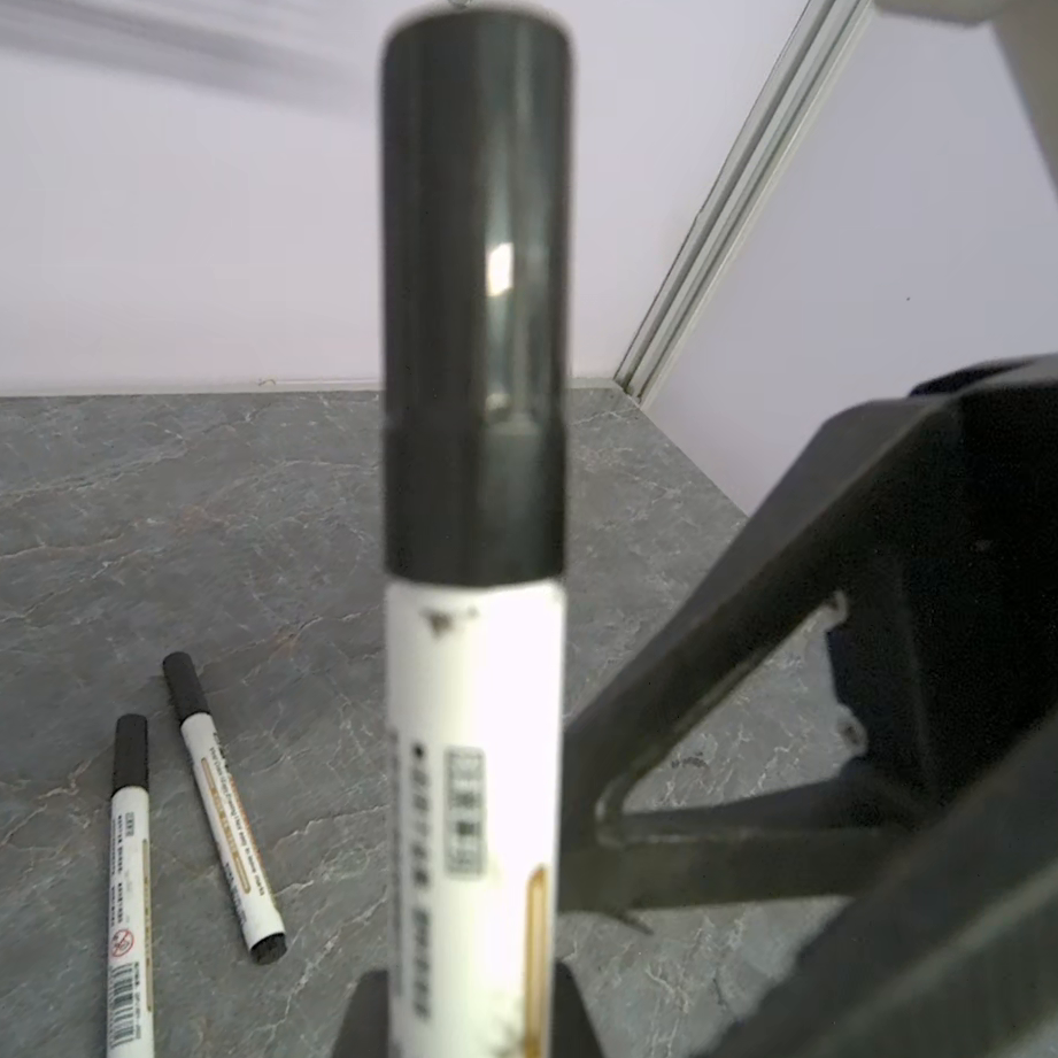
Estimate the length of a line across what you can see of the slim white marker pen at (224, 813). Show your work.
Physical span ≈ 13.6 cm
Edges: (171, 654), (273, 960)
Span in the image = √((273 − 171)² + (960 − 654)²) = 323 px
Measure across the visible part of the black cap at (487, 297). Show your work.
Physical span ≈ 1.2 cm
Edges: (385, 296), (567, 298)
Span in the image = √((567 − 385)² + (298 − 296)²) = 182 px
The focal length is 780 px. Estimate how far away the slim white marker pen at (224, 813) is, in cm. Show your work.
Distance from the camera = focal length × physical span ÷ span in the image = 780 × 13.6 ÷ 323 = 32.8 cm
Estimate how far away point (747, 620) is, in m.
0.10
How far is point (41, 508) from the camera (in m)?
0.41
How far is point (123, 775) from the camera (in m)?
0.31
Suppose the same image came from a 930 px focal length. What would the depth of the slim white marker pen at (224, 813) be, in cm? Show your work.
Distance from the camera = focal length × physical span ÷ span in the image = 930 × 13.6 ÷ 323 = 39.2 cm
